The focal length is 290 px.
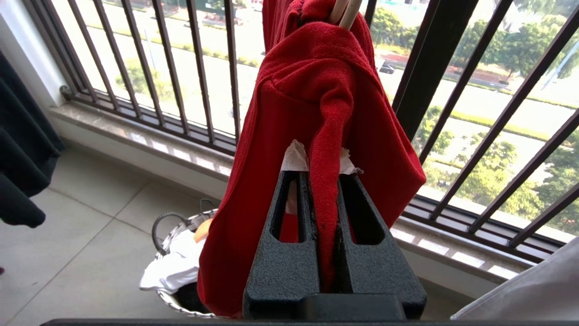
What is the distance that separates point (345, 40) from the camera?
13.7 centimetres

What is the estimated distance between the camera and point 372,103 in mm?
135

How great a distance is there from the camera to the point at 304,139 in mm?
136

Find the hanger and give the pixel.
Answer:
[343,11]

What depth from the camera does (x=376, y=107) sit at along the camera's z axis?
13.6 cm

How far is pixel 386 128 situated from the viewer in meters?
0.14
